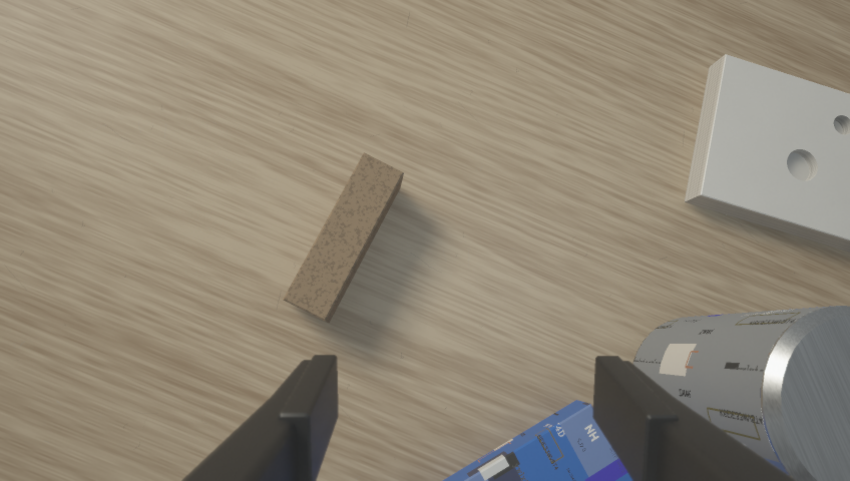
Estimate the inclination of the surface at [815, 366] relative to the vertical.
90°
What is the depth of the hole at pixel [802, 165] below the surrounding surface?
0.006 meters
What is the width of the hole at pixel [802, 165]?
0.019 meters
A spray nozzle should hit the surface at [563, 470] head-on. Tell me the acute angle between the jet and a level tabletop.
90°
